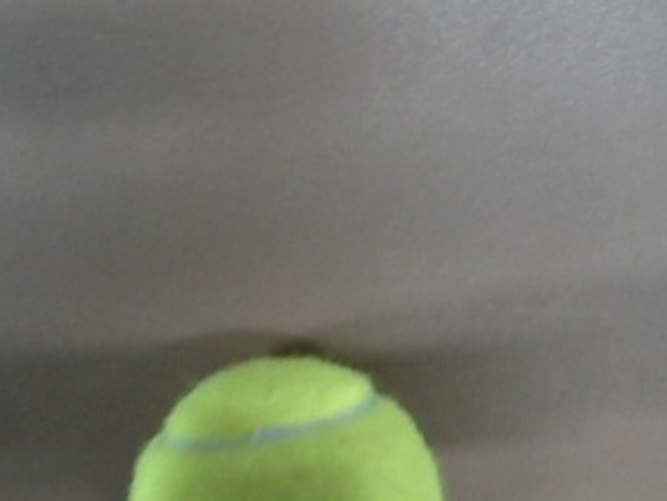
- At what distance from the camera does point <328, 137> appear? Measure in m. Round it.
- 0.20 meters
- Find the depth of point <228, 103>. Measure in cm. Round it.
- 20 centimeters
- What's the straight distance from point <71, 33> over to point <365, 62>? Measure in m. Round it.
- 0.07 meters
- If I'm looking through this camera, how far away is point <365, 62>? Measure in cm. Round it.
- 20 centimeters
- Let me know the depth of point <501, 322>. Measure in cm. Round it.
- 21 centimeters
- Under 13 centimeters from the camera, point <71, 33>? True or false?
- false
